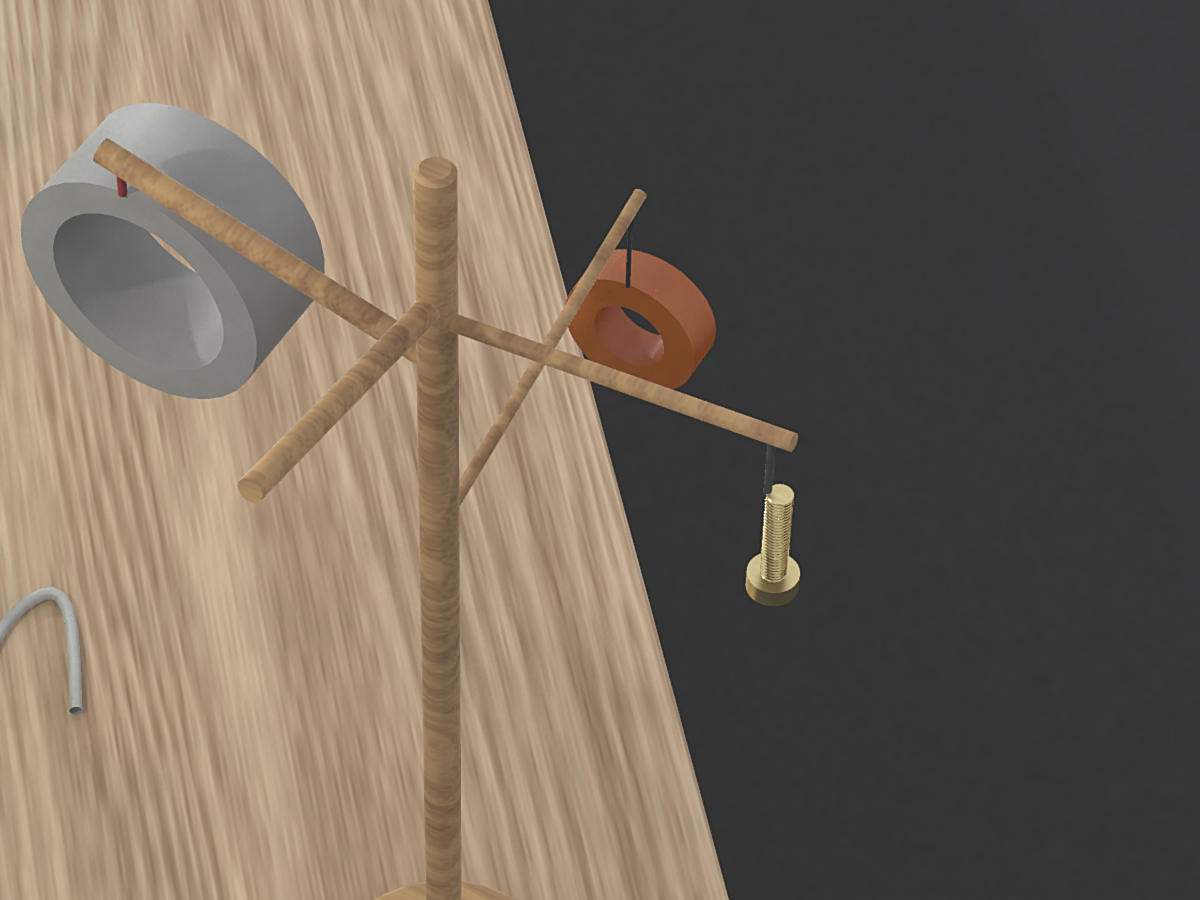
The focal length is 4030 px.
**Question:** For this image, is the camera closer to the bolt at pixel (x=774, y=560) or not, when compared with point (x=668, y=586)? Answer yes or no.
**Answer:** Yes

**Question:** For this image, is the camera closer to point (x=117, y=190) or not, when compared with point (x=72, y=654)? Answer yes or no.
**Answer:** Yes

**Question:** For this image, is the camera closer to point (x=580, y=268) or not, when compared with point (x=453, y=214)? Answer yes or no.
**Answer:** No

